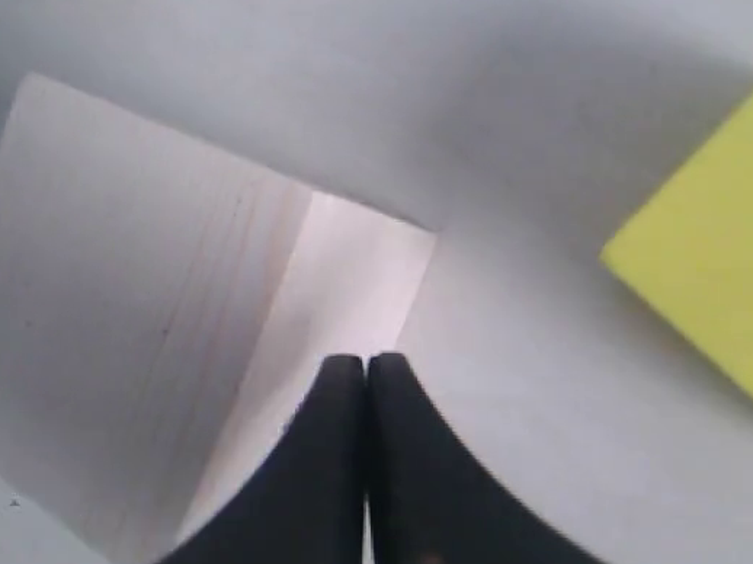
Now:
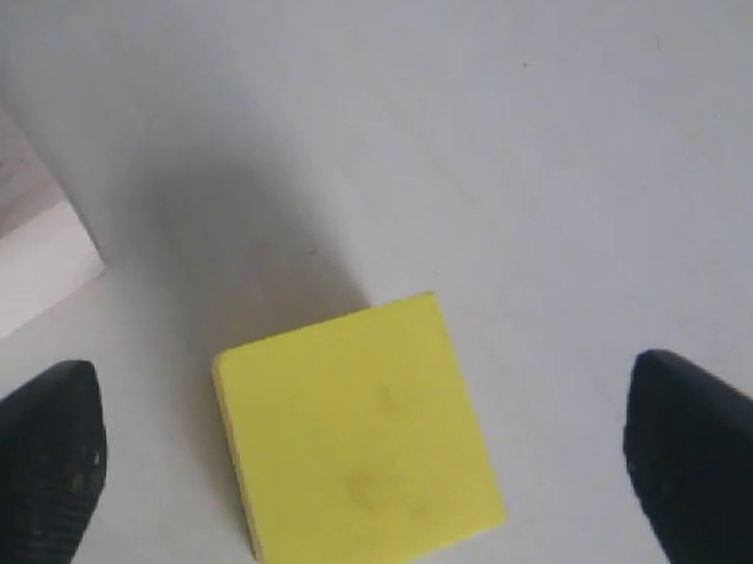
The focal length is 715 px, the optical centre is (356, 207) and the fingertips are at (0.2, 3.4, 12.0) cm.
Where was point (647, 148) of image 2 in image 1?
out of view
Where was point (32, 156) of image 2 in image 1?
[263, 172]
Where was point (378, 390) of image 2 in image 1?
out of view
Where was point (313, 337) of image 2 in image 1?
[717, 151]
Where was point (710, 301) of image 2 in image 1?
out of view
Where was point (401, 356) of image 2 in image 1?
out of view
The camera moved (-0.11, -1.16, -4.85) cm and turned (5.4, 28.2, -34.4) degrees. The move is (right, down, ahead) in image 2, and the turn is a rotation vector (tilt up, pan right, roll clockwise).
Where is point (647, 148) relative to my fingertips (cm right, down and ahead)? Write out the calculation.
In image 1: out of view, so can't triangulate
Estimated depth ≈ 29.4 cm
Right of the camera = (x - centre x) · depth / focal length = (647 - 356) · 29.4 / 715 = 12.0 cm
Down from the camera = (y - centre y) · depth / focal length = (148 - 207) · 29.4 / 715 = -2.4 cm
Offset = (right, down, depth) - fingertips = (12.0, -2.4, 29.4) - (0.2, 3.4, 12.0) = (11.8, -5.8, 17.4) cm
Would closing now pinch that exact spot? no
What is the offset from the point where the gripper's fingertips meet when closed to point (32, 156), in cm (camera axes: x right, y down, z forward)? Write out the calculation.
In image 1: (263, 172)
Lens distortion: small
Without the rotation = (263, 172) rotated by (-5.4, -28.2, 34.4) degrees = (-103, 63)
Parallax in x = -103 - 32 = -135 px
Pixels from centre = -103 - 356 = -459 px
Depth = (focal length · move right - pixels from centre · move ahead) / parallax = (715 · (-0.11) - (-459) · (-4.85)) / (-135) = (-78.65 - 2226.15) / (-135) = -2304.8 / (-135) = 17.1 cm
Right of the camera = (x - centre x) · depth / focal length = (32 - 356) · 17.1 / 715 = -7.7 cm
Down from the camera = (y - centre y) · depth / focal length = (156 - 207) · 17.1 / 715 = -1.2 cm
Offset = (right, down, depth) - fingertips = (-7.7, -1.2, 17.1) - (0.2, 3.4, 12.0) = (-7.9, -4.6, 5.1) cm
Would closing now pinch that exact spot? no
